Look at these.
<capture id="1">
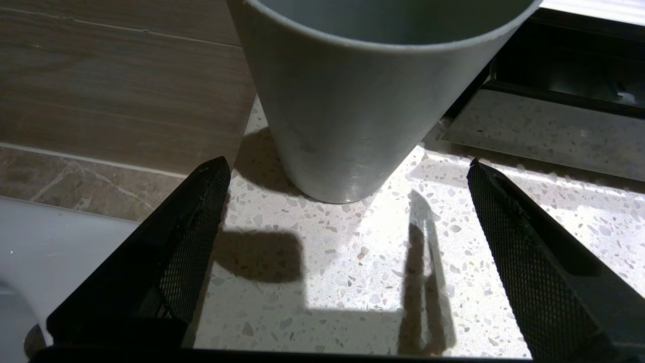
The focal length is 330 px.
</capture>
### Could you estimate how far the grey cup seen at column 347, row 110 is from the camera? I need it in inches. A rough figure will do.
3

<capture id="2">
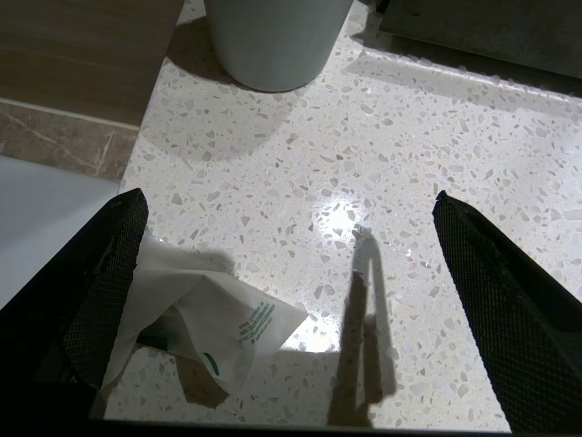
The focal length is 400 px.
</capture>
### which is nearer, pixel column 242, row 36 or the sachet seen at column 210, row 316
sachet seen at column 210, row 316

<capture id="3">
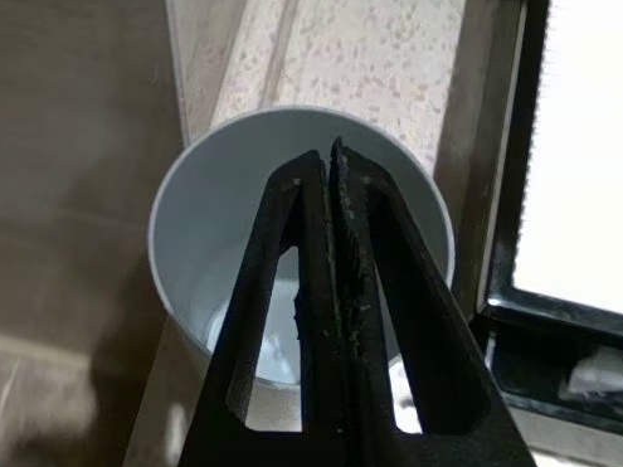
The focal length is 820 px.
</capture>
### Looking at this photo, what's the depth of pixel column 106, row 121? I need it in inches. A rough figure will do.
10

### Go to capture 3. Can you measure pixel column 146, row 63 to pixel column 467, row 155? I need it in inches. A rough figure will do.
6

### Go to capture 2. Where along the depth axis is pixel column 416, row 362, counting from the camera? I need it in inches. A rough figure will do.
6

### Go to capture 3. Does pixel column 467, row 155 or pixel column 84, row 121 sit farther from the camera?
pixel column 467, row 155

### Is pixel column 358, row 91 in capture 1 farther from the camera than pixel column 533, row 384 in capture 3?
No

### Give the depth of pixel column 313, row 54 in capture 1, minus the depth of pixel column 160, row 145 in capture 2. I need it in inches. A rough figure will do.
-5

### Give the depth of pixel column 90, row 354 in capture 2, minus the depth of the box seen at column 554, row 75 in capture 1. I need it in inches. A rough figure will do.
-2

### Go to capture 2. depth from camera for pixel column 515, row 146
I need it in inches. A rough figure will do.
8

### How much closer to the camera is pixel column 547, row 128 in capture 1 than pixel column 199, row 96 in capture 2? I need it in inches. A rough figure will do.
2

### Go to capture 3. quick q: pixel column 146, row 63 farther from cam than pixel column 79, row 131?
No

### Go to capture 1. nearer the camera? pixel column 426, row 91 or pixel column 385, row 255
pixel column 426, row 91

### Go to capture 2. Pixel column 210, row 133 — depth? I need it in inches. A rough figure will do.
7

